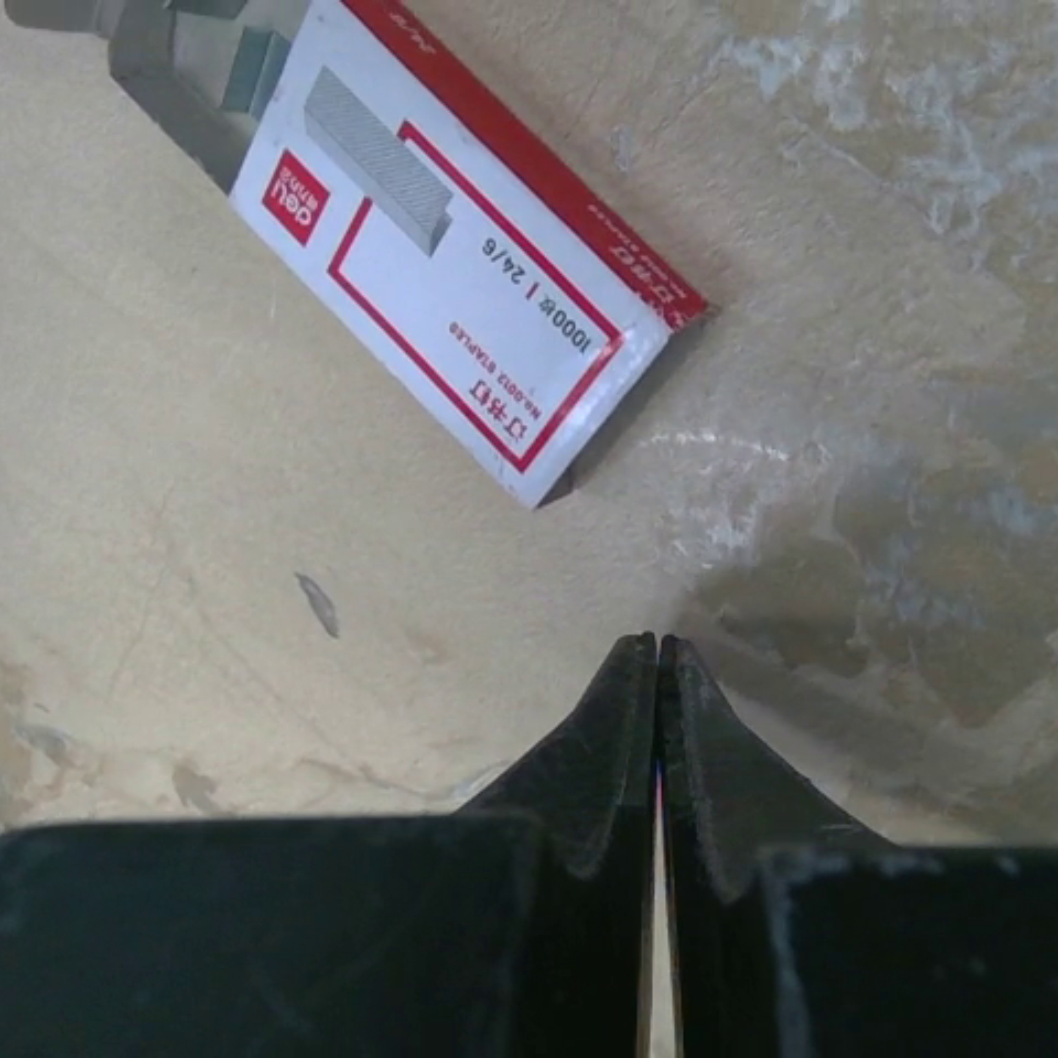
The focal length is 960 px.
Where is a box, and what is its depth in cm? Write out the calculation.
Position in the image: (459, 247)
Endpoints: (279, 77), (616, 404)
Span in pixels = sqrt((616 - 279)^2 + (404 - 77)^2) = 470 px
Physical span ≈ 6.7 cm
Depth = focal length * physical span / span in pixels = 960 * 6.7 / 470 = 13.7 cm
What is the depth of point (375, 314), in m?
0.140
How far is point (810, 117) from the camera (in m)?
0.120
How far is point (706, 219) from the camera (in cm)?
13.0
